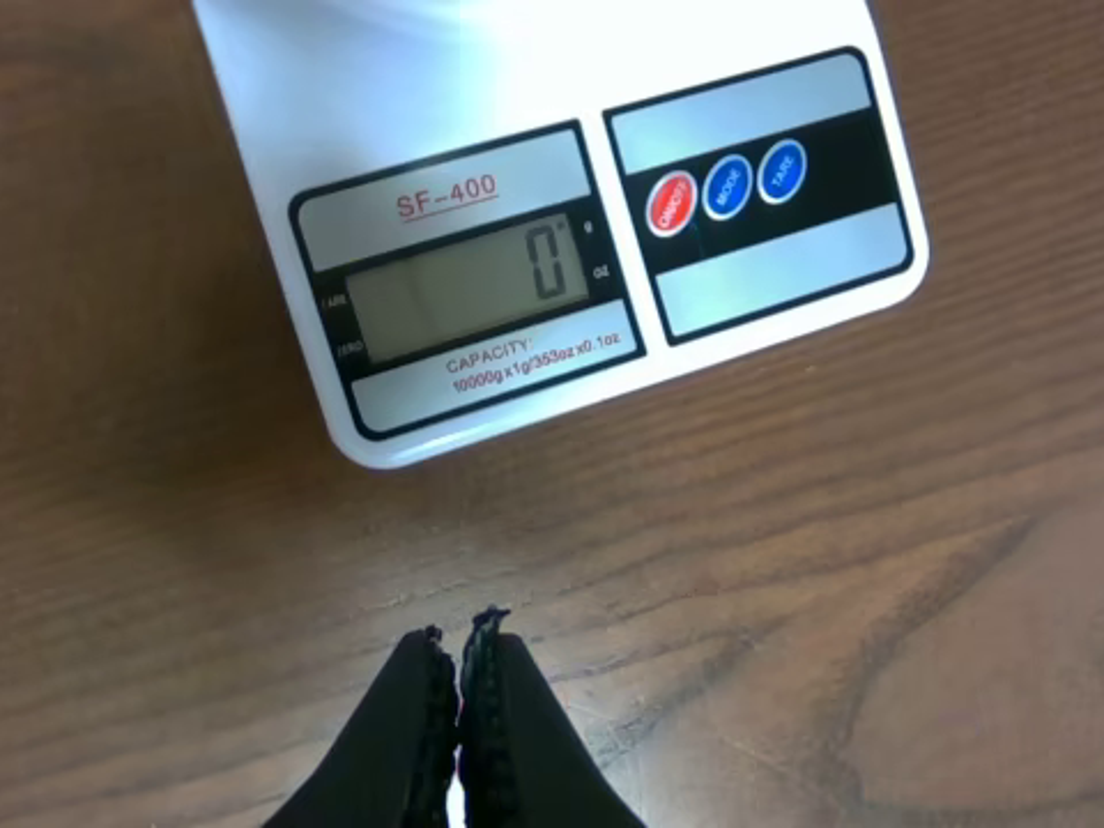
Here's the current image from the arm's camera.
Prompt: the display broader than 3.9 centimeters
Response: No.

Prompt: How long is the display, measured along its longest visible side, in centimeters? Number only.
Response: 5.1

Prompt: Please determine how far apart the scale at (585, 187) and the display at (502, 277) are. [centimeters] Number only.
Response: 2.8

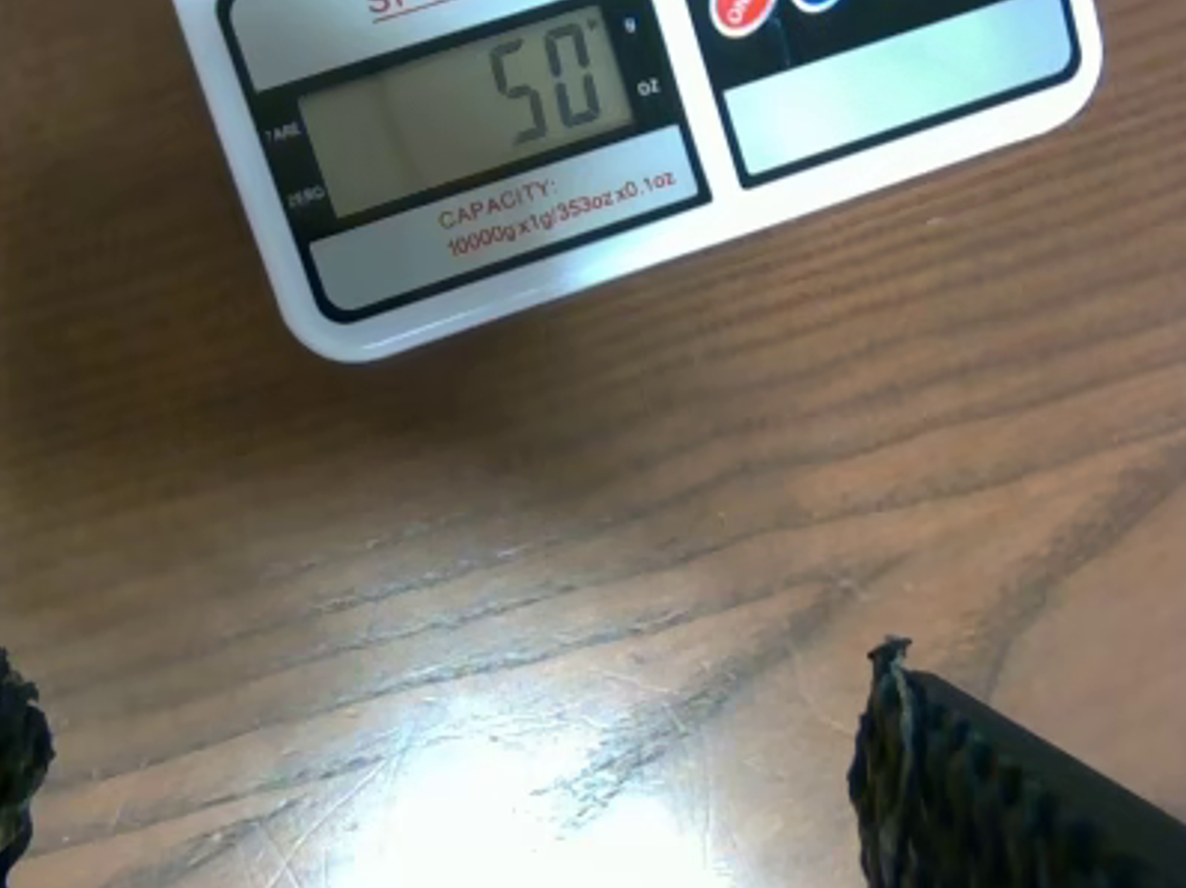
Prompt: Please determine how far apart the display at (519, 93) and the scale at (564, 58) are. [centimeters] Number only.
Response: 0.9

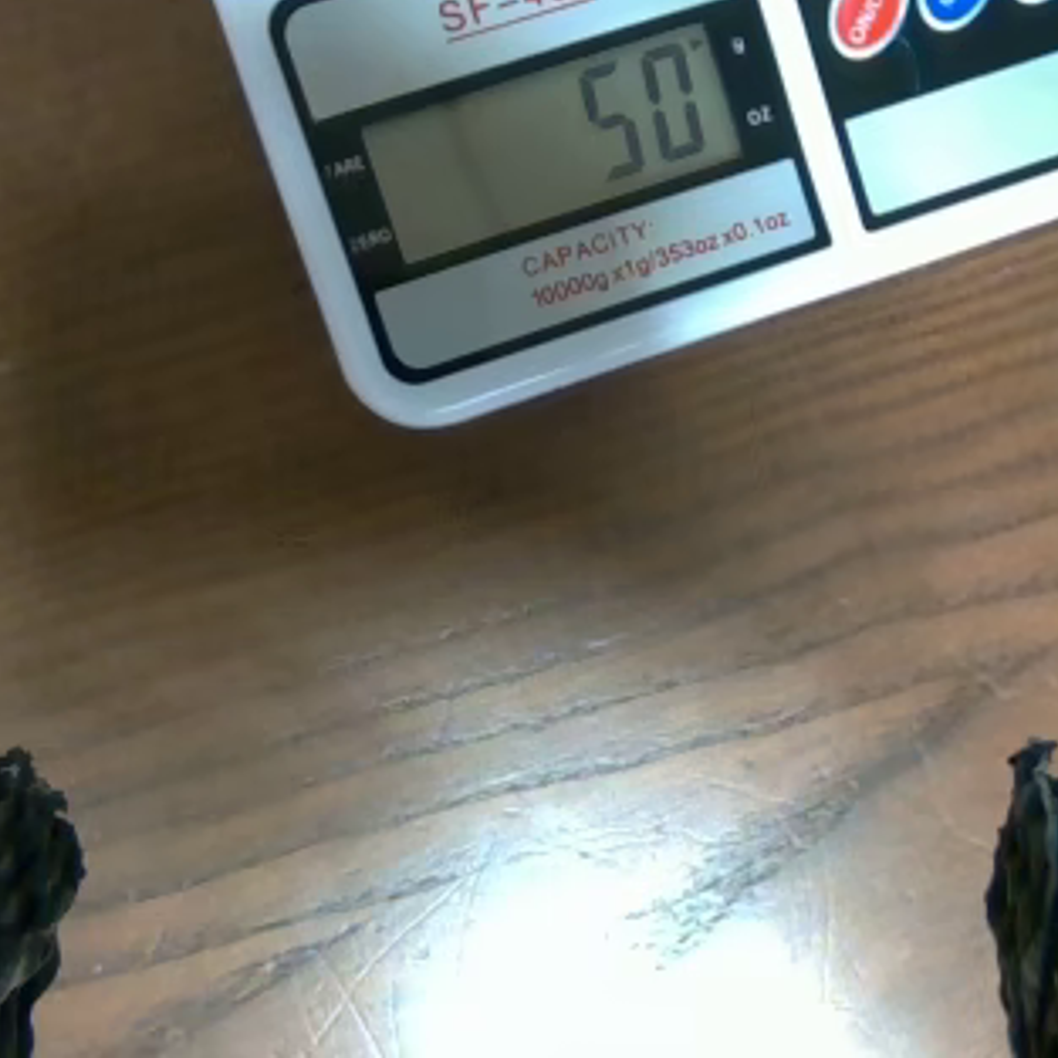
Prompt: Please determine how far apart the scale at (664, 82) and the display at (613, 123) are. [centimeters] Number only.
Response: 0.9

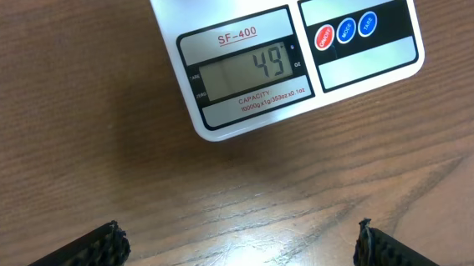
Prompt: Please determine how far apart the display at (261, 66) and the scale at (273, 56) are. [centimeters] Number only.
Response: 0.9

